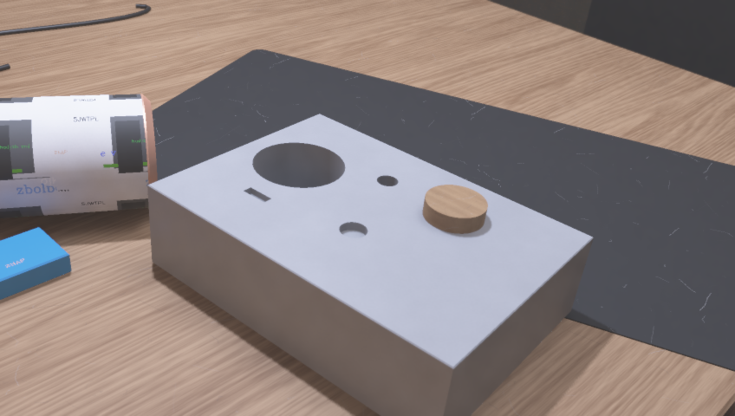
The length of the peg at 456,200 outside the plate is 0.01 m.
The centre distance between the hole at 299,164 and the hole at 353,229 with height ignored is 0.07 m.
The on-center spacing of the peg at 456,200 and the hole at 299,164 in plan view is 0.09 m.
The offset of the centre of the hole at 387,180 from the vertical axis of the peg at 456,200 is 0.04 m.
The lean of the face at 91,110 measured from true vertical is 74°.
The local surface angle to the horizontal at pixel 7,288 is 90°.
